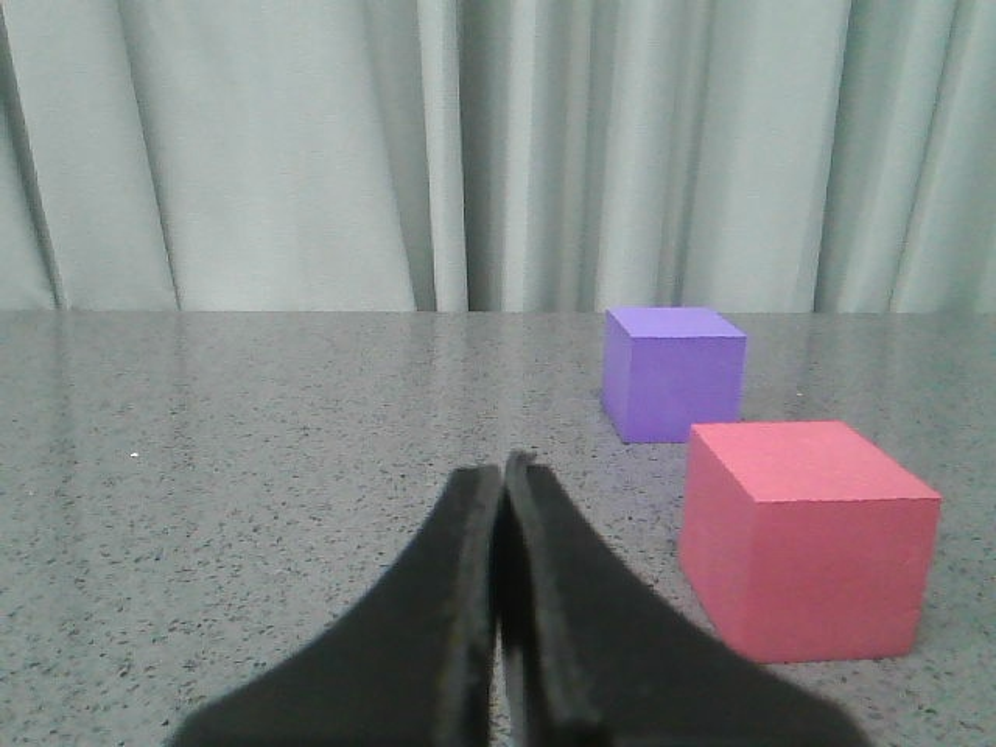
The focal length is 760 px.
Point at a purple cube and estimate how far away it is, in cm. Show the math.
Location: (673, 366)
Endpoints: (604, 373), (741, 377)
Apparent span = sqrt((741 - 604)^2 + (377 - 373)^2) = 137 px
True span ≈ 7.6 cm
Depth = focal length * true span / apparent span = 760 * 7.6 / 137 = 42.2 cm
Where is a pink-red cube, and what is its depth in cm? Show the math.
Location: (806, 543)
Endpoints: (680, 542), (932, 542)
Apparent span = 932 - 680 = 252 px
True span ≈ 8.6 cm
Depth = focal length * true span / apparent span = 760 * 8.6 / 252 = 25.9 cm
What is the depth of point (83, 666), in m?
0.24
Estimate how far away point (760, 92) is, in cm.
63.4
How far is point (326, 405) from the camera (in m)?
0.45
